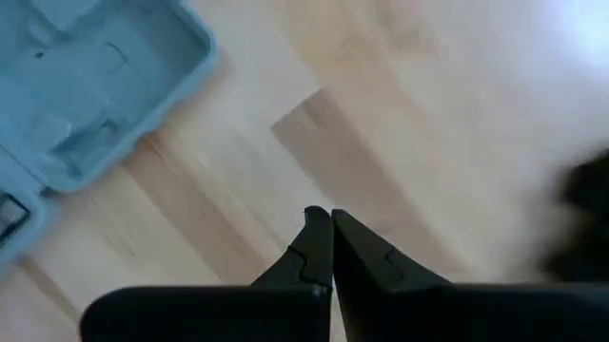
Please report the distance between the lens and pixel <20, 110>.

16.7 centimeters

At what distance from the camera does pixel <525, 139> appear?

21.5 centimeters

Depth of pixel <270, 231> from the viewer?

20.2 centimeters

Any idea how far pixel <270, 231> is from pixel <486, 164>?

15.5 centimeters

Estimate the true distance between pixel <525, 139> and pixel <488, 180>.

3.9 centimeters

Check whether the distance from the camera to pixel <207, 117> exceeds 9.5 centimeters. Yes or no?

yes

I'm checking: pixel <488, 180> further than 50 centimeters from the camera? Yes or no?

no

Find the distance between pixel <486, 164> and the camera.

21.3 centimeters

